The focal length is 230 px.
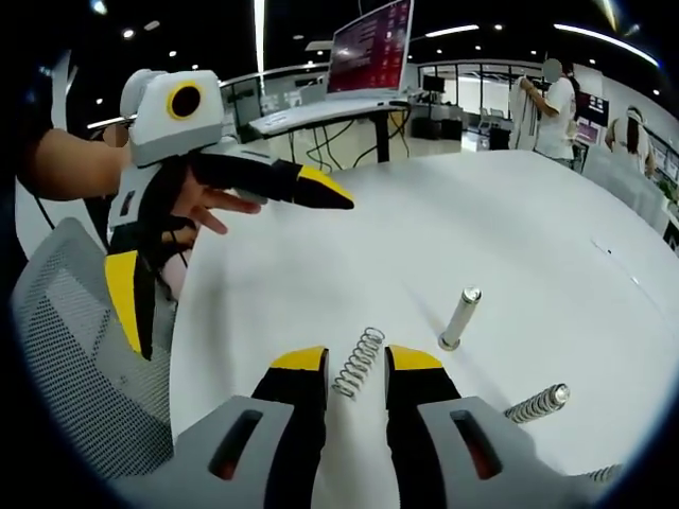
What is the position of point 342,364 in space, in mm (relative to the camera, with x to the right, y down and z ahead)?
(-4, 79, 144)

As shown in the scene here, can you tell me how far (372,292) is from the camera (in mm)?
195

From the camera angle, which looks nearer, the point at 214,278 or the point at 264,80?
the point at 214,278

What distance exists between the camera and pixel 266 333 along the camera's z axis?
169 millimetres

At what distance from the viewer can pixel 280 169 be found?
156 mm

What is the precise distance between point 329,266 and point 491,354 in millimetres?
171

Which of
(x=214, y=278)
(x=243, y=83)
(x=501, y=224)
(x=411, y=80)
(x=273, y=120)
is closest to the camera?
(x=214, y=278)

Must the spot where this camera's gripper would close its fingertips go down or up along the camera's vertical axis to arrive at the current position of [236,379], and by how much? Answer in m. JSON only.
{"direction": "down", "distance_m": 0.035}

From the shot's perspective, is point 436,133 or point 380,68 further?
point 436,133

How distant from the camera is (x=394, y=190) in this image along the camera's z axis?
1.193 feet

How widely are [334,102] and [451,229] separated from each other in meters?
0.358

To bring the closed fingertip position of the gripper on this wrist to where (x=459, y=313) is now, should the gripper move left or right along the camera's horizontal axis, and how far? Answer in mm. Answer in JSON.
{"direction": "right", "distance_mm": 62}

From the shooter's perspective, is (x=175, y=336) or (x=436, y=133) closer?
(x=175, y=336)

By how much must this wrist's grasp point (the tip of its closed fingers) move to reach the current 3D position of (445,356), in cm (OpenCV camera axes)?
(6.5, 1.4, 1.2)

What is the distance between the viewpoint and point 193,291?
213 millimetres

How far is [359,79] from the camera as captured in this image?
1.278ft

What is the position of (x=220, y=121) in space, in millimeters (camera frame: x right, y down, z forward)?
(-99, -100, 133)

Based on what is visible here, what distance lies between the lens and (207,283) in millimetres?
222

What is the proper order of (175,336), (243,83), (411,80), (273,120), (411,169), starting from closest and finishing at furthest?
(175,336)
(273,120)
(411,169)
(243,83)
(411,80)

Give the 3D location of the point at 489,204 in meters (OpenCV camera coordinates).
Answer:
(0.227, -0.075, 0.306)

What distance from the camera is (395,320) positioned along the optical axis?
0.169 metres

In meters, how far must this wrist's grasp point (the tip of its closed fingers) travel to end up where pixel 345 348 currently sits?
0.031

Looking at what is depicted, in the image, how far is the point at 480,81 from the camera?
3585 mm

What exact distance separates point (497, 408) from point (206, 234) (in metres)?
0.416

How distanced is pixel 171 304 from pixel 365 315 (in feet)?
0.720

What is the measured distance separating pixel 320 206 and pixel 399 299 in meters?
0.100

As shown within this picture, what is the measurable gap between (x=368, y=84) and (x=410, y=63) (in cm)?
628.2
